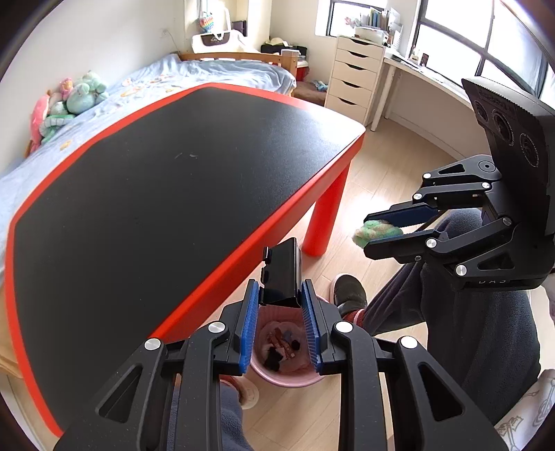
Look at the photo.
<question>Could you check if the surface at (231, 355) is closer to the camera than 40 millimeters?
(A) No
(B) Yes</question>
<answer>A</answer>
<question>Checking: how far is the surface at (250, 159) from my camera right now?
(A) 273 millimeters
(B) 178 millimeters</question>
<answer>A</answer>
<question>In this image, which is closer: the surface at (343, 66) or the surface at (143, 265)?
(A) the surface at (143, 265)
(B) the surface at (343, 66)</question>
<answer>A</answer>
